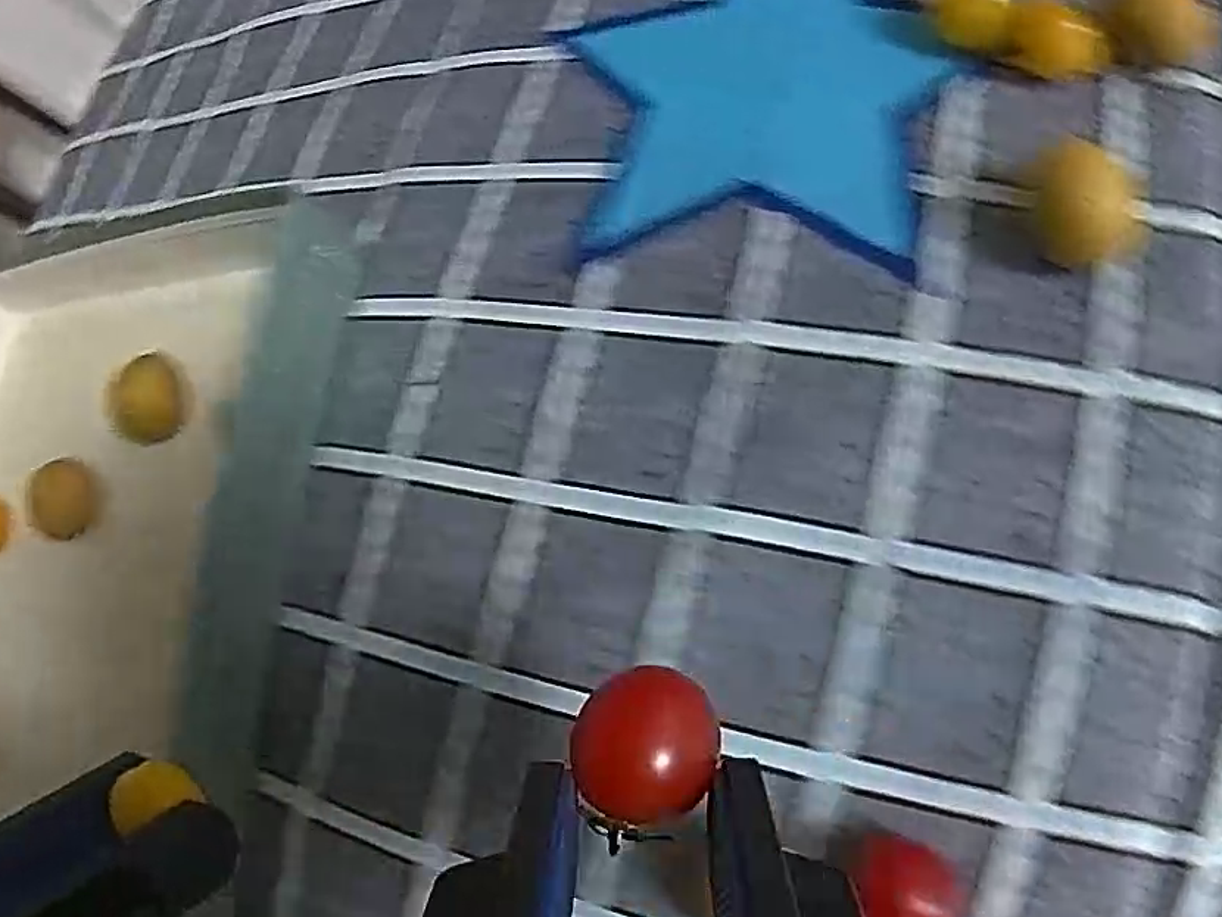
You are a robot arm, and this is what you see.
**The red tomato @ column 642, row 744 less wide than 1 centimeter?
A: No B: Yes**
A: No

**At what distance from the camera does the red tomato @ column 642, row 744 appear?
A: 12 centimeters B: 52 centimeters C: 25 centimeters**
A: 12 centimeters

